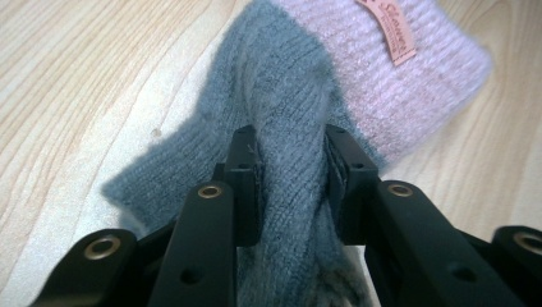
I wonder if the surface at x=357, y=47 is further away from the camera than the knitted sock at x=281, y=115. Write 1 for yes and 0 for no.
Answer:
1
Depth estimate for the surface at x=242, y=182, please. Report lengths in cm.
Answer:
7.9
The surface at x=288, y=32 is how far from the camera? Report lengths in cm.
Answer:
10.4
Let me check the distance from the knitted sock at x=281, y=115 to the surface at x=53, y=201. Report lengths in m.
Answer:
0.100
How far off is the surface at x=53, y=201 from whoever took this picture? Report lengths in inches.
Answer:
4.4
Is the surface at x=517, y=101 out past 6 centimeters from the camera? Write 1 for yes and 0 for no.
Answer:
1
